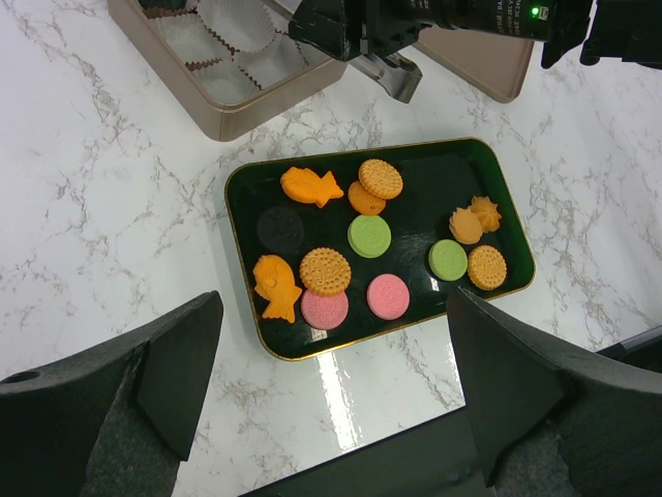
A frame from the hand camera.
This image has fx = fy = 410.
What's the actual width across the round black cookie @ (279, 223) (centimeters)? 4.3 cm
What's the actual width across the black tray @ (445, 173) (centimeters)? 18.1 cm
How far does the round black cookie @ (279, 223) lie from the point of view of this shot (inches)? 14.7 in
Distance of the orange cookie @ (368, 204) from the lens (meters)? 0.407 m
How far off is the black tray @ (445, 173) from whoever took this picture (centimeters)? 46.6 cm
